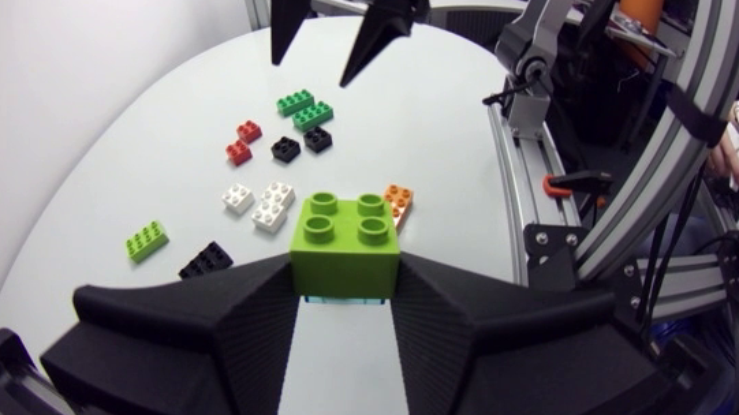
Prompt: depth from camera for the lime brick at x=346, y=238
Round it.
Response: The depth is 9 centimeters.

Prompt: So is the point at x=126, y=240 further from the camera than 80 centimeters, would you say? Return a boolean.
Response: False

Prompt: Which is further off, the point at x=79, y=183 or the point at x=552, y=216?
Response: Probably the point at x=79, y=183.

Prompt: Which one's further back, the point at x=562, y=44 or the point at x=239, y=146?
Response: The point at x=562, y=44 sits farther back.

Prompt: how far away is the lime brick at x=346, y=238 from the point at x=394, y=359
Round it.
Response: ~23 centimeters

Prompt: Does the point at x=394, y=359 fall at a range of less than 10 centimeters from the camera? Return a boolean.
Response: False

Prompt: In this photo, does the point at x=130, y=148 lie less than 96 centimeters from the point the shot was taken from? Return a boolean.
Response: True

